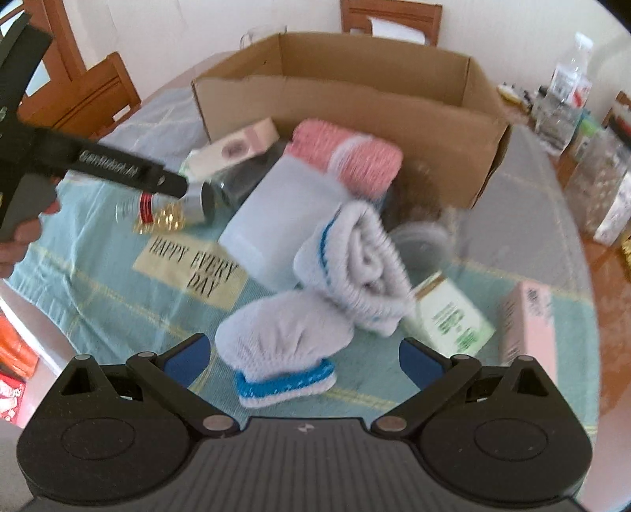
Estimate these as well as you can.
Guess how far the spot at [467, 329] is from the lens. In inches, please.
approximately 6.8 inches

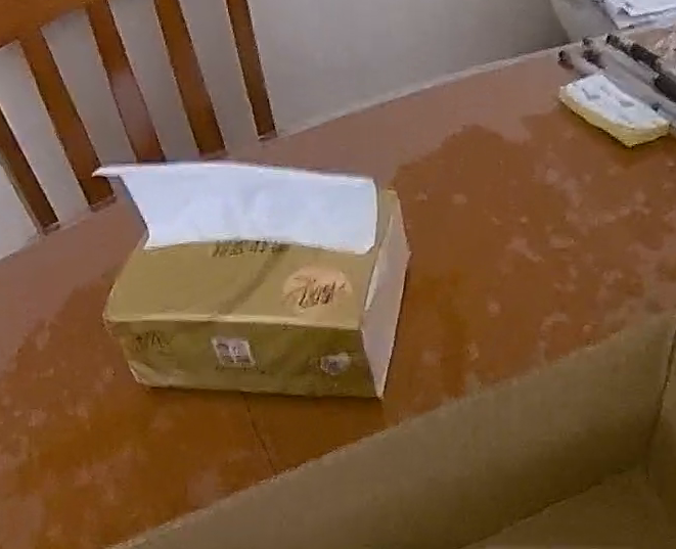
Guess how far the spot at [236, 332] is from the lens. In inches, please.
approximately 13.7 inches

